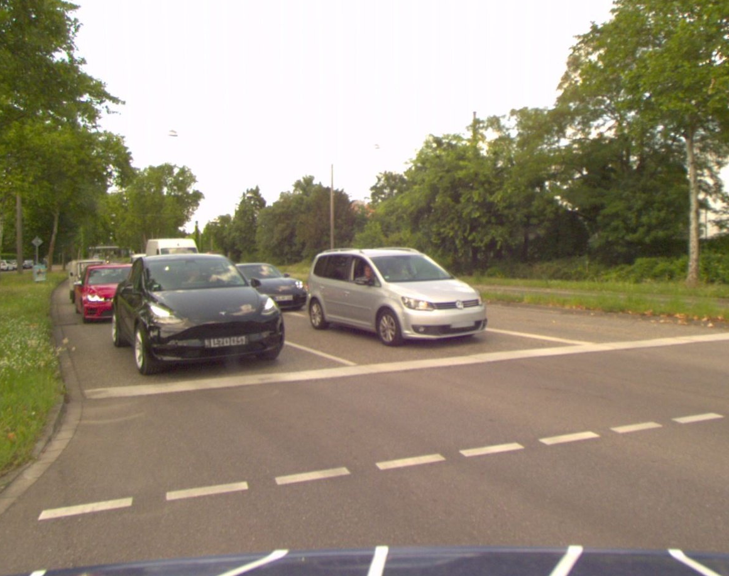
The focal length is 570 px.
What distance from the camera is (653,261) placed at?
25.2 metres

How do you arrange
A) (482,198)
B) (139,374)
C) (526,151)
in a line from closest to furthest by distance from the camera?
(139,374) → (526,151) → (482,198)

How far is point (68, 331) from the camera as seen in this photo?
13.9m

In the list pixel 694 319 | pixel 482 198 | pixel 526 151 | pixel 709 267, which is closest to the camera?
pixel 694 319

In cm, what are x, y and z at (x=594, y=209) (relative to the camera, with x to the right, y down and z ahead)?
(1312, -446, 3171)

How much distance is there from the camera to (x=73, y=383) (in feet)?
26.4

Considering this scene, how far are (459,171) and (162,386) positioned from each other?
25583mm

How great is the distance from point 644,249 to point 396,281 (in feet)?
67.7

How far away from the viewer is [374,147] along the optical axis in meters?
34.5

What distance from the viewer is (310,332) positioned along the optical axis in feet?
40.1

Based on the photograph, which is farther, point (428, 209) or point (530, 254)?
point (530, 254)

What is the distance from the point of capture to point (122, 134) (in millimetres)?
38304

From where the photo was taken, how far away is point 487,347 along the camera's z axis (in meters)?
9.65

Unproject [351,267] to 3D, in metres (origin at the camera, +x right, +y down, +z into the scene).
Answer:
(-0.20, -0.38, 10.59)

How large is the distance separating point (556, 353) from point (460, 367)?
1804mm

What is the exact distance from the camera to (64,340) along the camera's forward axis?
1236 centimetres

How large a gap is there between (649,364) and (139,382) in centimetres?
693

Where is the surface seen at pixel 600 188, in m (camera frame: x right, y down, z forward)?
(11.98, -5.07, 28.26)

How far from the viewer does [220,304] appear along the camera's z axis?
805cm

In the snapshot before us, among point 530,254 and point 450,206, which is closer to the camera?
point 450,206

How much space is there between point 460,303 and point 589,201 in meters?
19.2

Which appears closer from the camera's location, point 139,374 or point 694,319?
point 139,374

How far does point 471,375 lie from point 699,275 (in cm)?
2031
